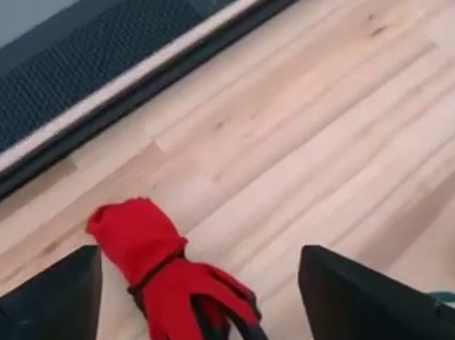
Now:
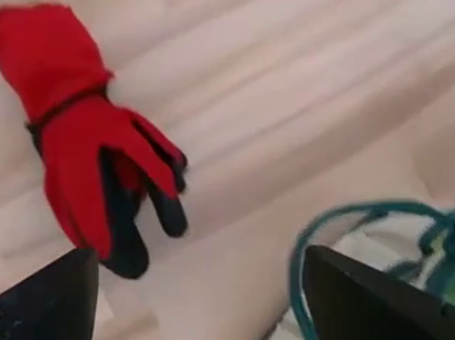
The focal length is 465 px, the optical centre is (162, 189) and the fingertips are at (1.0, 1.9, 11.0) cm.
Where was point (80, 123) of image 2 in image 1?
[171, 280]
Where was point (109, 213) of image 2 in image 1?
out of view
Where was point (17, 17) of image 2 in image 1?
[113, 211]
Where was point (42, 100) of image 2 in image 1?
[139, 269]
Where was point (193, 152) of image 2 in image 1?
[259, 286]
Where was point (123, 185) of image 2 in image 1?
[212, 324]
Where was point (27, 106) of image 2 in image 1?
[128, 275]
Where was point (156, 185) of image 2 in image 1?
[239, 315]
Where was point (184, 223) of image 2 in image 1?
out of view
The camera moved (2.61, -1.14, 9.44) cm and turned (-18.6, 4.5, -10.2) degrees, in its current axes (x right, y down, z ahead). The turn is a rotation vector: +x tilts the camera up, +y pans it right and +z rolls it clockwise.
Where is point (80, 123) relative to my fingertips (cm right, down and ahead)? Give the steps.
Match in image 1: (171, 280)
Lens distortion: small
Corrected for the turn = (171, 280) rotated by (18.6, -4.5, 10.2) degrees = (132, 125)
Disparity in x = 132 − 80 = 52 px
Pixels from centre = 132 − 162 = -30 px
Depth = (focal length × move right − pixels from centre × move ahead) ÷ disparity = (465 × 2.61 − (-30) × 9.44) ÷ 52 = (1213.65 − (-283.2)) ÷ 52 = 1496.85 ÷ 52 = 28.8 cm
Right of the camera = (x − centre x) × depth ÷ focal length = (80 − 162) × 28.8 ÷ 465 = -5.1 cm
Down from the camera = (y − centre y) × depth ÷ focal length = (123 − 189) × 28.8 ÷ 465 = -4.1 cm
From the fingertips = (right, down, depth) − fingertips = (-5.1, -4.1, 28.8) − (1.0, 1.9, 11.0) = (-6.1, -6.0, 17.8) cm
Between the fingers? no
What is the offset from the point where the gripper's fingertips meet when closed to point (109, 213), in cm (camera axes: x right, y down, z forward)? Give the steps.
Match in image 1: out of view, so can't triangulate
Depth ≈ 28.0 cm
Right of the camera = (x − centre x) × depth ÷ focal length = (109 − 162) × 28.0 ÷ 465 = -3.2 cm
Down from the camera = (y − centre y) × depth ÷ focal length = (213 − 189) × 28.0 ÷ 465 = 1.4 cm
From the fingertips = (right, down, depth) − fingertips = (-3.2, 1.4, 28.0) − (1.0, 1.9, 11.0) = (-4.2, -0.5, 17.0) cm
Between the fingers? no
